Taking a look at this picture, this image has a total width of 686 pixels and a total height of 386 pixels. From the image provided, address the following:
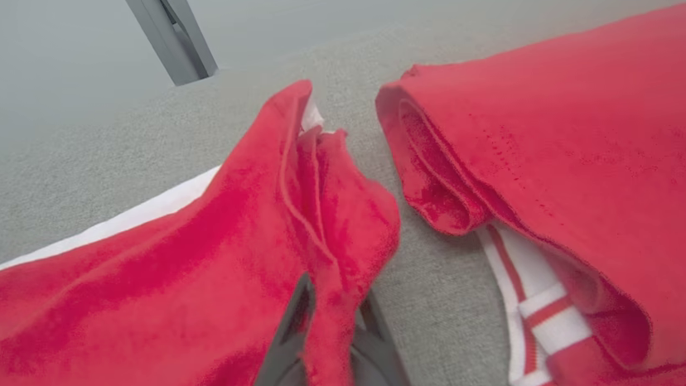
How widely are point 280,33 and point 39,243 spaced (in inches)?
18.68

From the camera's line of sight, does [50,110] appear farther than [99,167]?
Yes

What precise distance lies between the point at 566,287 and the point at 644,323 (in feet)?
0.070

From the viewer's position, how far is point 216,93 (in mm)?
303

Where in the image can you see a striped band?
(542, 319)

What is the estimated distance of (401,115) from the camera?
182 mm

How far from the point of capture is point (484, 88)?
16.4 cm

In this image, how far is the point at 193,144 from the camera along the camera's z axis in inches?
9.99

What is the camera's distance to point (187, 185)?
209 millimetres

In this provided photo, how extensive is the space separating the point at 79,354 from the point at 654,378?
0.593 ft

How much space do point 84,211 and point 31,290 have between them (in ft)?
0.255

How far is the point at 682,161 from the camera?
128 millimetres

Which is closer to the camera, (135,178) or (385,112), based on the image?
(385,112)

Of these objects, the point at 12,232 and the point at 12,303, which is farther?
the point at 12,232

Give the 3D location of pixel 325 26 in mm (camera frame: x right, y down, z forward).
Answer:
(-27, -234, 611)

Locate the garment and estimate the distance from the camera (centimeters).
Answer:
(128, 287), 14.9 centimeters

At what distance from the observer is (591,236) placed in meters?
0.112

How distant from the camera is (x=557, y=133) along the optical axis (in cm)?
14.0

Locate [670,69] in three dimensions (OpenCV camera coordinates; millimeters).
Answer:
(119, -45, 156)
